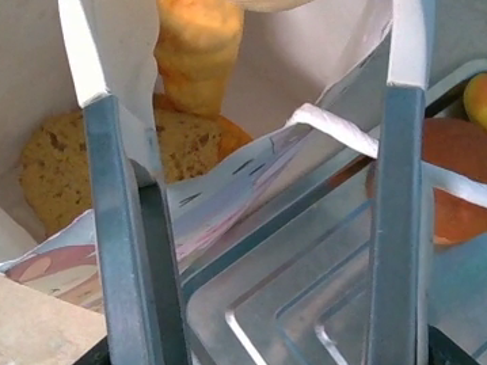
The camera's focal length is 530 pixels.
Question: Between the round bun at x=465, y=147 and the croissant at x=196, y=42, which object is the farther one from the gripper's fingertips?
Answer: The round bun.

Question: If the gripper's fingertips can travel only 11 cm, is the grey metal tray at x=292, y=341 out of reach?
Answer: Yep.

